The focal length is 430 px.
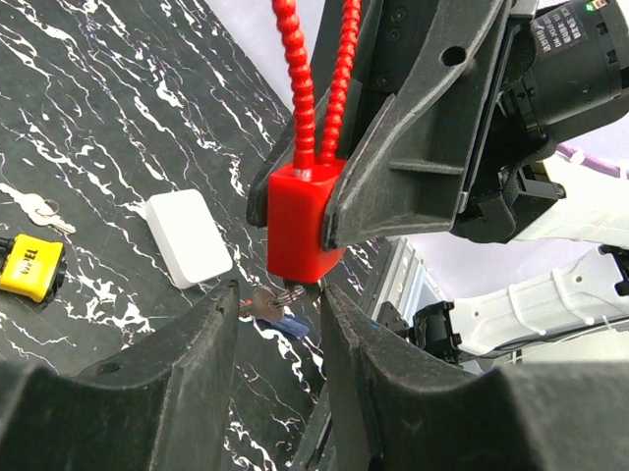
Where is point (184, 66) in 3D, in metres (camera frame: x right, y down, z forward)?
(-0.187, -0.244, 0.599)

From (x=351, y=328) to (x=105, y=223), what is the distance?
0.382 metres

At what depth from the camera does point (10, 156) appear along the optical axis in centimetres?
36.6

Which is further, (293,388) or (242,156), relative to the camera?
(242,156)

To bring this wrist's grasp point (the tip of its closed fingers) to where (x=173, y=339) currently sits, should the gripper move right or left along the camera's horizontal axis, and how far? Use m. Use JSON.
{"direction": "left", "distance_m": 0.017}

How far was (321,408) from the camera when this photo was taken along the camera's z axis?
53.0 centimetres

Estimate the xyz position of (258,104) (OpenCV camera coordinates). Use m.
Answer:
(-0.093, -0.217, 0.701)

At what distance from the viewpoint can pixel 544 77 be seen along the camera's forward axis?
22.0 centimetres

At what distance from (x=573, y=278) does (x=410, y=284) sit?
1.209ft

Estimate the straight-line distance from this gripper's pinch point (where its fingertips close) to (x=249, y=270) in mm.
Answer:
390

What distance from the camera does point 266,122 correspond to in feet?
2.283

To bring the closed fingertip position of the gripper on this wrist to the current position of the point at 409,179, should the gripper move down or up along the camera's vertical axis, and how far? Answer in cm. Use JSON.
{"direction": "up", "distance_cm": 4.0}

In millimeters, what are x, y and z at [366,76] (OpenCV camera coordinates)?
(21, -67, 181)

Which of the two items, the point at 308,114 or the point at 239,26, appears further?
the point at 239,26

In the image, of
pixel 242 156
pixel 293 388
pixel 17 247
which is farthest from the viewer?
pixel 242 156

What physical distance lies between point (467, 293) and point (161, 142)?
679 mm

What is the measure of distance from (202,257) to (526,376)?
445 mm

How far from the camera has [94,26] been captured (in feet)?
1.655

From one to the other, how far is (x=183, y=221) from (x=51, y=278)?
0.155 m

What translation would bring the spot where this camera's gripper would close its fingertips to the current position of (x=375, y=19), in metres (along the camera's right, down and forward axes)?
(0.038, -0.108, 0.028)

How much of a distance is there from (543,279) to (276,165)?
18.43 inches

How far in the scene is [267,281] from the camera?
54.9cm

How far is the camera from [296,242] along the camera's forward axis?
12.1 cm

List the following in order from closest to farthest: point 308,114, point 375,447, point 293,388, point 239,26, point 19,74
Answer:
point 375,447
point 308,114
point 19,74
point 293,388
point 239,26

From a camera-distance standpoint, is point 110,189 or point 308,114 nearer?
point 308,114

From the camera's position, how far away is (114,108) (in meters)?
0.476

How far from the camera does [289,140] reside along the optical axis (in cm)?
13.8
